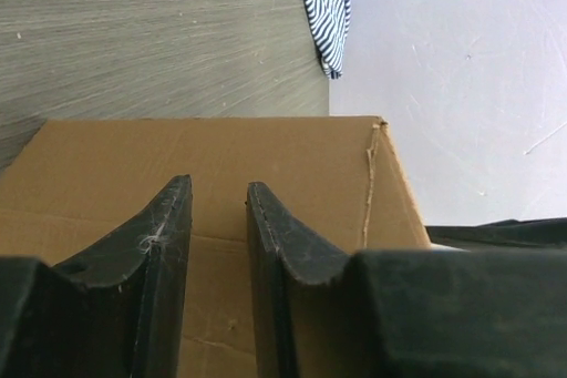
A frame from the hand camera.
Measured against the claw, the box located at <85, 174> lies left.
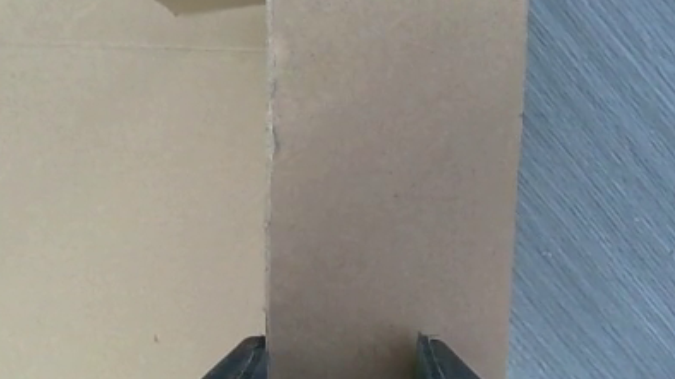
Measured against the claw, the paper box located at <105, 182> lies left.
